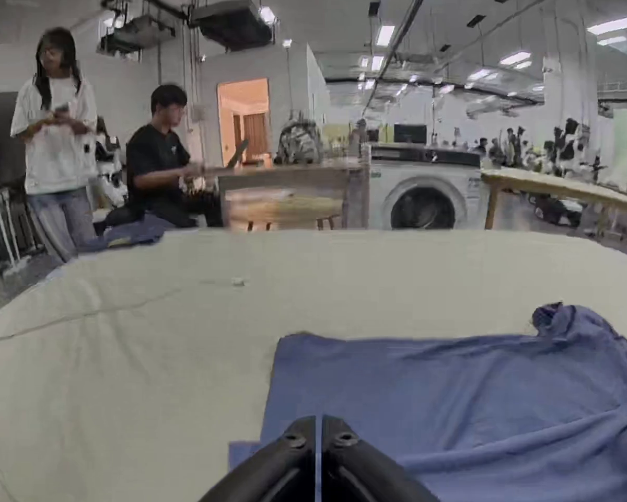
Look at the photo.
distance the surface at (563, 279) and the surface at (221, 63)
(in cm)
approx 704.1 cm
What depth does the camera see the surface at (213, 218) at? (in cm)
The depth is 202.3 cm.
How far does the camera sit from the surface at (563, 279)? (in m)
0.590 m.
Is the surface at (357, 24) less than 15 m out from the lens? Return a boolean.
true
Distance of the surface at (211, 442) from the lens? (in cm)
Close to 26.3 cm.
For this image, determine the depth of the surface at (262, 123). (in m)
I'd say 6.273 m.
